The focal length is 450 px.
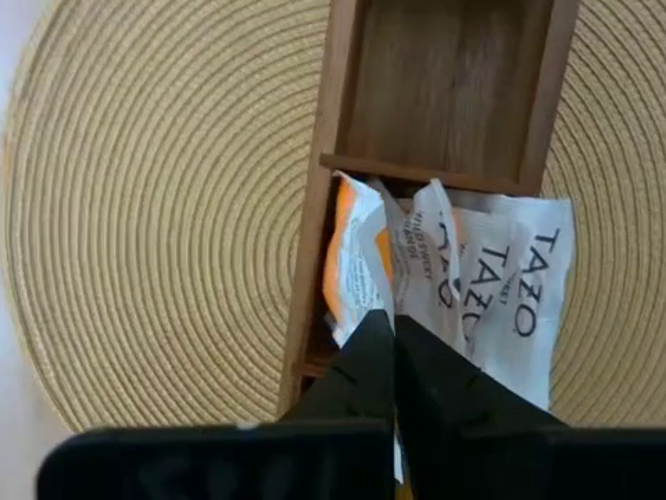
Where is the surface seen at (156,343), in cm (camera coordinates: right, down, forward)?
(-9.0, 4.8, 23.4)

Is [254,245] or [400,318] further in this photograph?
[254,245]

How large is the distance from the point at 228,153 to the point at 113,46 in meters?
0.07

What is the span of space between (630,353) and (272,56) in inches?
8.46

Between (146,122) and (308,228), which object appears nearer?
(308,228)

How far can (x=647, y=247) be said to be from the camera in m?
0.20

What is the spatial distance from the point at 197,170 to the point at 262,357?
0.10 meters

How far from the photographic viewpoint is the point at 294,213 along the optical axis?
0.21 meters

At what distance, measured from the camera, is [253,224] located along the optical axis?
0.711ft

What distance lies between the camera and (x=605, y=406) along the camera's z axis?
20.9cm

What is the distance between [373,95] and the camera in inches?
7.51

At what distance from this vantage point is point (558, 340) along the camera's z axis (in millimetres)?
207

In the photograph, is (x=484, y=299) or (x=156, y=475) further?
(x=484, y=299)

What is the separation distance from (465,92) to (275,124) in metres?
0.09

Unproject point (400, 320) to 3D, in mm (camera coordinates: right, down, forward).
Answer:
(15, 16, 101)

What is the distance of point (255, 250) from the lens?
0.717 ft

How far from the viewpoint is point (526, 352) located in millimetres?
137

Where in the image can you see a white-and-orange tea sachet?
(358, 264)
